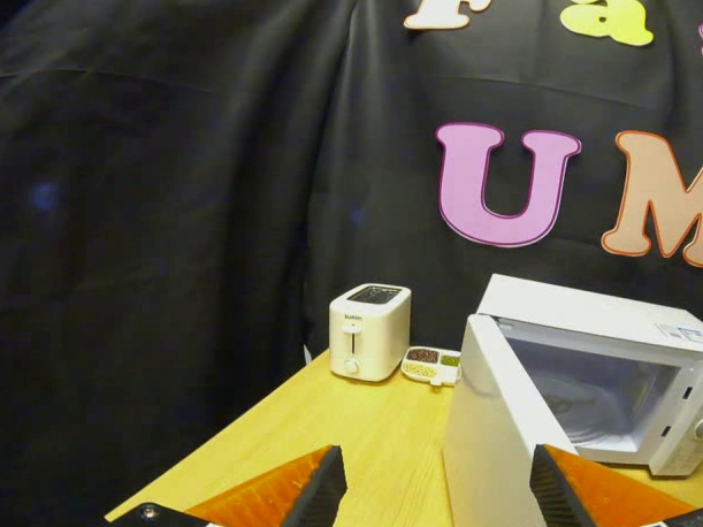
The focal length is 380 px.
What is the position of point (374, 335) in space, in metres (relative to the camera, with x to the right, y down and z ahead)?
(0.038, 0.141, 0.624)

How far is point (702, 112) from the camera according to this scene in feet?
1.533

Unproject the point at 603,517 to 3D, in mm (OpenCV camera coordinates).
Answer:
(67, 83, 62)

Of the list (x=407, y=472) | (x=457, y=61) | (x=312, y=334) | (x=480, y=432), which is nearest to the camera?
(x=480, y=432)

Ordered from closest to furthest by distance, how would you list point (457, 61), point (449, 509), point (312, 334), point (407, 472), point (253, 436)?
point (449, 509) < point (407, 472) < point (253, 436) < point (457, 61) < point (312, 334)

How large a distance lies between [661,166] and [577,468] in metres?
0.771

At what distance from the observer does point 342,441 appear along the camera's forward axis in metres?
0.478

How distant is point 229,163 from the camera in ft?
2.165

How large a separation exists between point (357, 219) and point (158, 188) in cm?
46.6

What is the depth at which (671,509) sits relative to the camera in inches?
2.04

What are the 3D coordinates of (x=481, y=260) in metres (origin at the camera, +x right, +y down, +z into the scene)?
(0.279, -0.010, 0.760)

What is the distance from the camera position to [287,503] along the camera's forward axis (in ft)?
0.305

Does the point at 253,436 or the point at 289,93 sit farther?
the point at 289,93

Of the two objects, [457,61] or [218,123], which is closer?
[218,123]

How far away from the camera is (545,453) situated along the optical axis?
114mm

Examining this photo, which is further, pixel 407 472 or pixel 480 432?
pixel 407 472

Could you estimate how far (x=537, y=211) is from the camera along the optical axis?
686 mm

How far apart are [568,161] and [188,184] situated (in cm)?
73.8

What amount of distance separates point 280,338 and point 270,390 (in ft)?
0.490

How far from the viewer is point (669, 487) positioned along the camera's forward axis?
278mm

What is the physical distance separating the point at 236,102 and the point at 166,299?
43.0 centimetres

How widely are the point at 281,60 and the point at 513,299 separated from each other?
720mm

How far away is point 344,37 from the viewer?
0.793 meters
